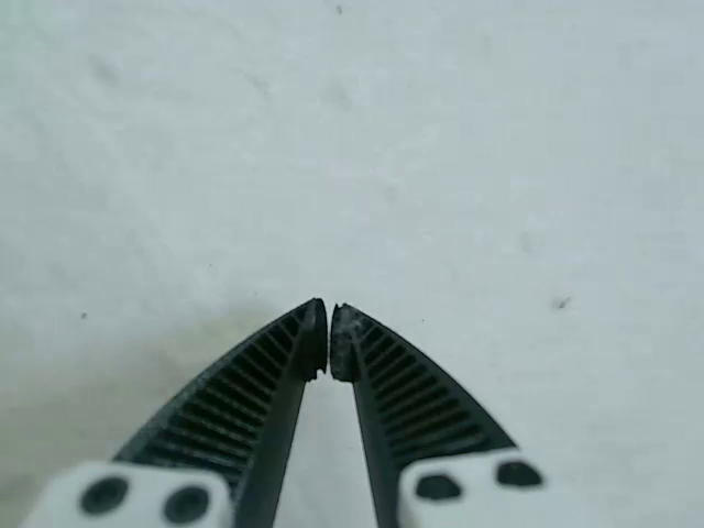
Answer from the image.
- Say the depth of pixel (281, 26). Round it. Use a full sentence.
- Looking through the camera, pixel (281, 26) is about 16 cm away.
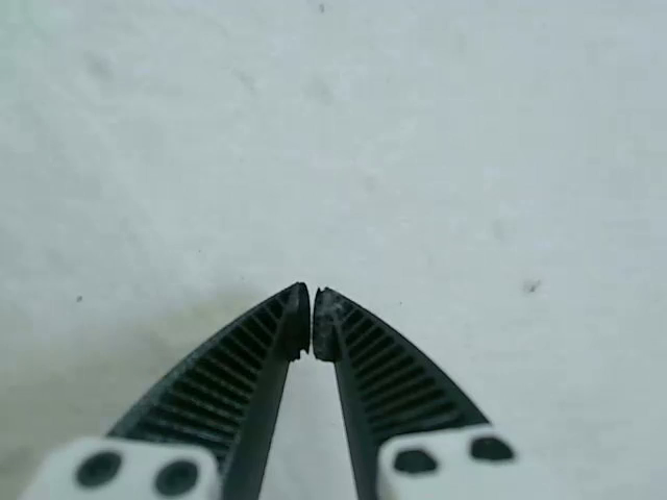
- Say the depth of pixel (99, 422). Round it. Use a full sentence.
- Looking through the camera, pixel (99, 422) is about 14 cm away.
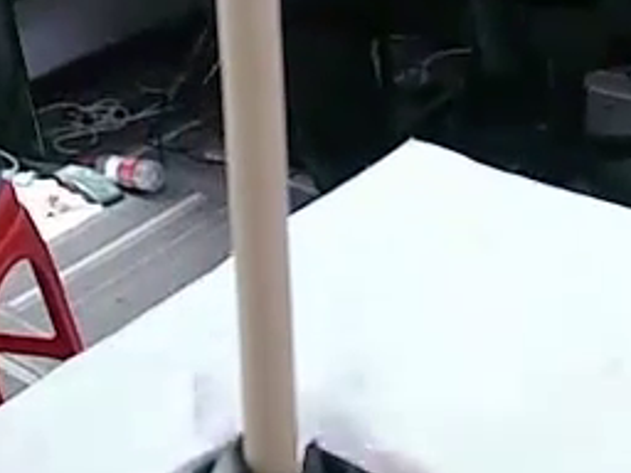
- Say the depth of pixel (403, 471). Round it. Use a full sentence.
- Looking through the camera, pixel (403, 471) is about 46 cm away.
